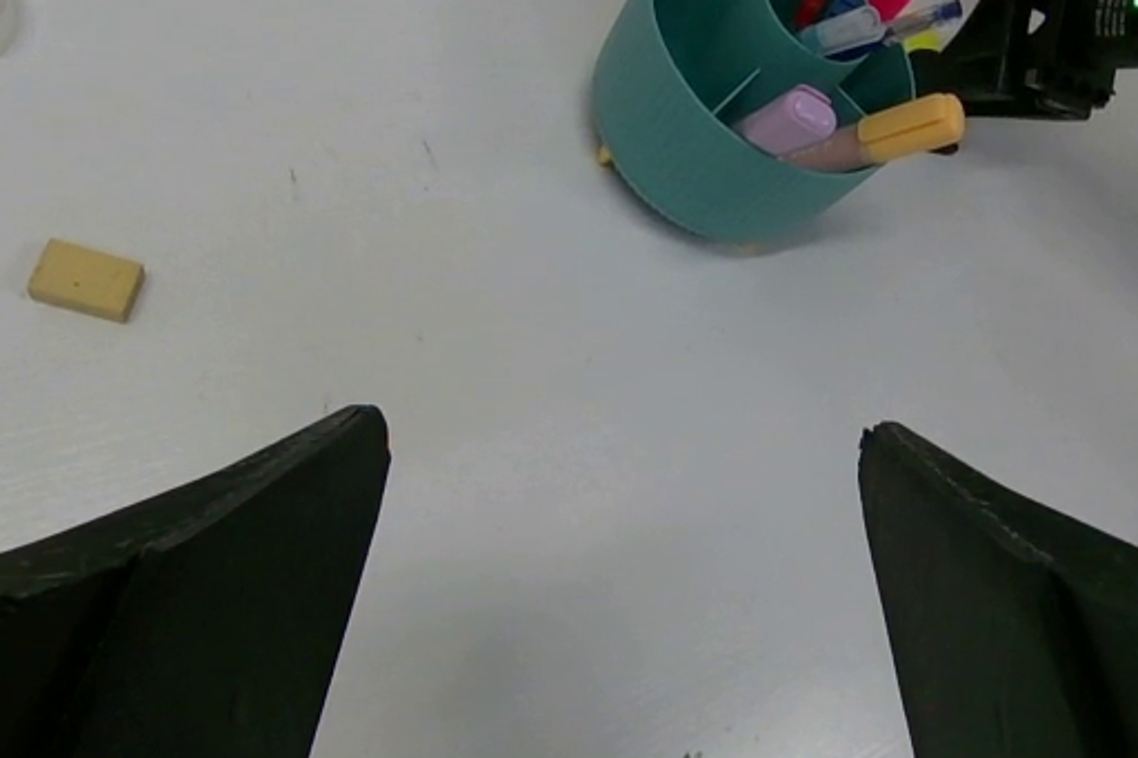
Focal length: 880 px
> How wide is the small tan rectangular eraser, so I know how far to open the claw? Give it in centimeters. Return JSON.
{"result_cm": 2.3}
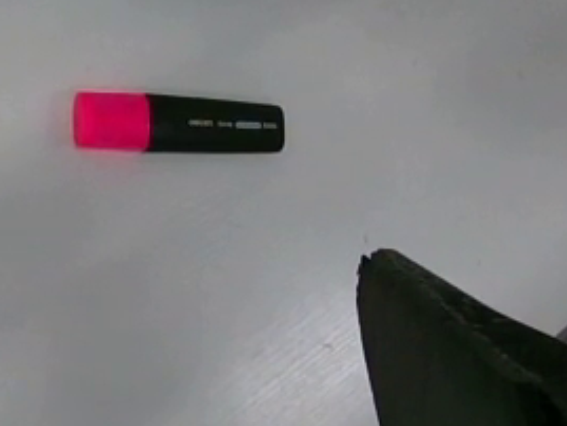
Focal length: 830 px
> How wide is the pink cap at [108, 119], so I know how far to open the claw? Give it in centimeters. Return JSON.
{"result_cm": 3.4}
